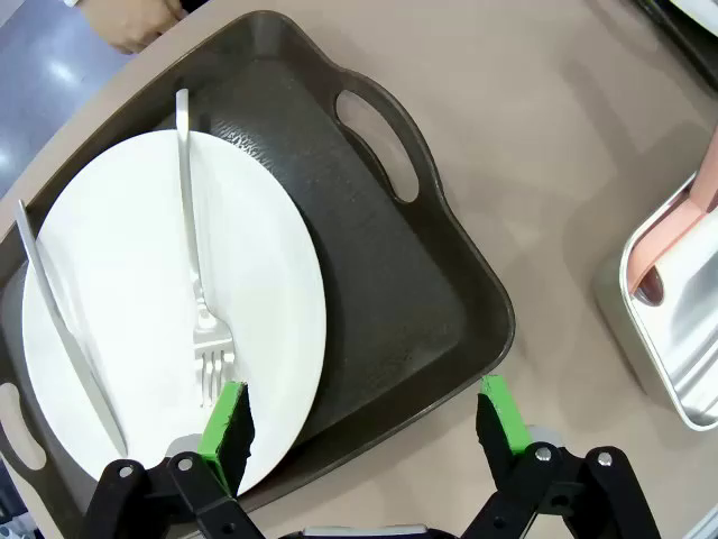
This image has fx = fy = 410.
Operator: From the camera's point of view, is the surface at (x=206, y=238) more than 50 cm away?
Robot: No.
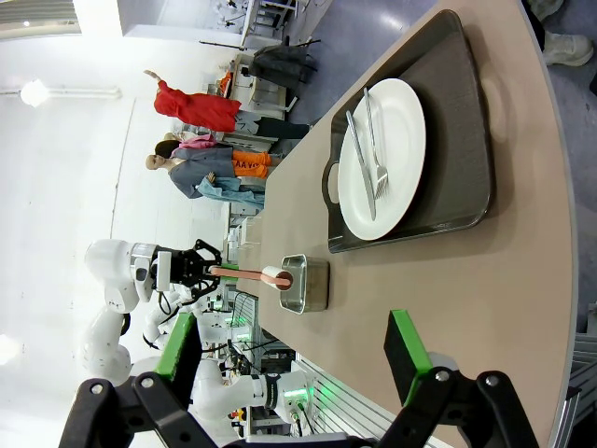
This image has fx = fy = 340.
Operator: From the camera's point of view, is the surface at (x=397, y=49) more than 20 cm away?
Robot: Yes.
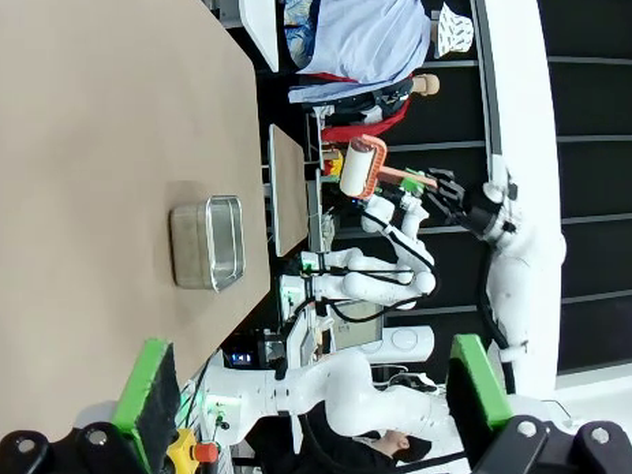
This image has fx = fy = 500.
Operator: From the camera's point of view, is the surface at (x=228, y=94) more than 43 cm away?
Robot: Yes.
